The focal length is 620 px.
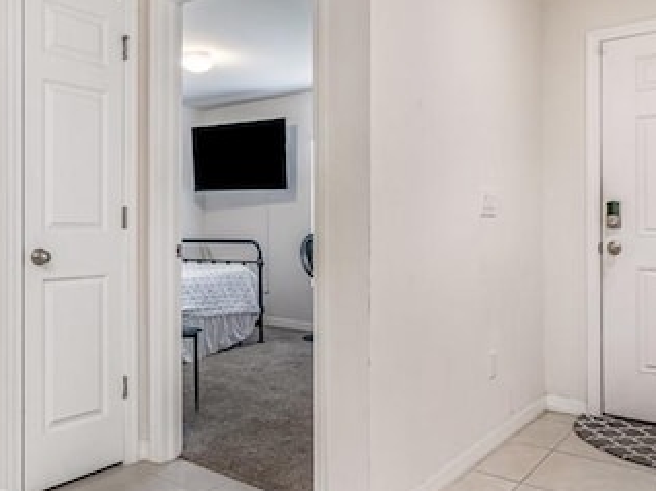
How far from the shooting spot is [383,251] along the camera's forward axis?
2056 mm

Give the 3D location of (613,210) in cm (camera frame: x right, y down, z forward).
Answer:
(147, -18, 335)

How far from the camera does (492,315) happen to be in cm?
289

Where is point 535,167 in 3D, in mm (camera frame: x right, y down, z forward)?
(1101, -422, 3422)

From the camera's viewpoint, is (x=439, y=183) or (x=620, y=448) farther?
(x=620, y=448)

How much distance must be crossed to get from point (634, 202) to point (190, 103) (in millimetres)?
4730

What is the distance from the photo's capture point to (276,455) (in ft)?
9.02

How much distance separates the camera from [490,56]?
2.86 meters

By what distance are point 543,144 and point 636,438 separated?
1557 millimetres

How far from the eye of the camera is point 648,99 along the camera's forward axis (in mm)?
3243

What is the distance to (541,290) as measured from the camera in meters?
3.51

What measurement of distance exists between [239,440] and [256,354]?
1957mm

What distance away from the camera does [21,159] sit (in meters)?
2.16

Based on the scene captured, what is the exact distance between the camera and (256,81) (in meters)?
5.67

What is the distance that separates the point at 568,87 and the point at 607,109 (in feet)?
0.78

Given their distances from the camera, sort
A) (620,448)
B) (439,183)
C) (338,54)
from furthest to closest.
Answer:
(620,448), (439,183), (338,54)

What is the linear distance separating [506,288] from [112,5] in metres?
2.20

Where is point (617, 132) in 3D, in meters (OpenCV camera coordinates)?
(1.48, -0.59, 3.32)

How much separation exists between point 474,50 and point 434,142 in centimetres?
59

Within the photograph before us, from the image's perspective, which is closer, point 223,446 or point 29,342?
point 29,342

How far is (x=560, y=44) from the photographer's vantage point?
3.46 m

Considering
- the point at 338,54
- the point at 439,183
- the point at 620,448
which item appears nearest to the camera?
the point at 338,54

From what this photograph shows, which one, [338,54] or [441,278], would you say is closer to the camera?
[338,54]
